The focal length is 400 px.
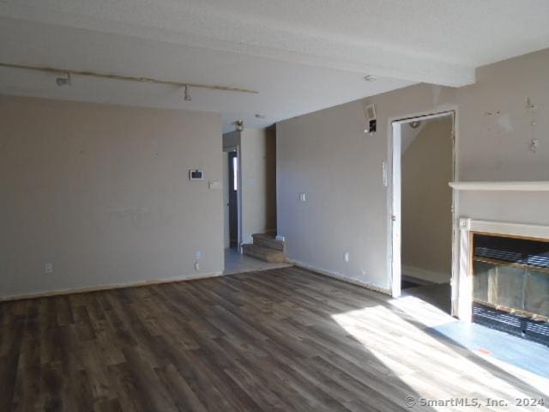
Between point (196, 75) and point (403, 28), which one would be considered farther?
point (196, 75)

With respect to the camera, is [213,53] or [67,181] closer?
[213,53]

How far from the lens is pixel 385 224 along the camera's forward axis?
4.84 m

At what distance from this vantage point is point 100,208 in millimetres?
5238

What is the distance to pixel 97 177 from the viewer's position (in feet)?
17.1

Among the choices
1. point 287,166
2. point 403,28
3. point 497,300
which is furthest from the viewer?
point 287,166

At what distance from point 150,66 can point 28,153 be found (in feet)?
7.41

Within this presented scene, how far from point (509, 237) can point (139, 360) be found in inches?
128

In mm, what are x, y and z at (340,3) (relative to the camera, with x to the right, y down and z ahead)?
(399, -1214, 2395)

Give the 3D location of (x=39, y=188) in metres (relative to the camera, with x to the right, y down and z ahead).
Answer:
(-2.87, -0.21, 4.86)

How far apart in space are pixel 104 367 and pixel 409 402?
2184 millimetres

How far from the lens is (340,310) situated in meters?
4.30

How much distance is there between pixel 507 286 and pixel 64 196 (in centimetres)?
498

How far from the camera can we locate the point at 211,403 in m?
2.49

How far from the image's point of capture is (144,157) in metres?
5.49

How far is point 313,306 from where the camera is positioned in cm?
444

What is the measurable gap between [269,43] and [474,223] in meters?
2.49

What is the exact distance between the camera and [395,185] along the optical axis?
4695mm

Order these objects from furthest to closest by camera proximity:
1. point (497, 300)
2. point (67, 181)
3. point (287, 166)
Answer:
1. point (287, 166)
2. point (67, 181)
3. point (497, 300)

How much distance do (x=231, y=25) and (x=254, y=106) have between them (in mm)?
2900

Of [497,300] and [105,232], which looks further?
[105,232]

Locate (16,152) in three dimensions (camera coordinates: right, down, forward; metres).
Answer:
(-3.07, -0.64, 4.74)

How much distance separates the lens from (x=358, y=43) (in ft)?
10.1
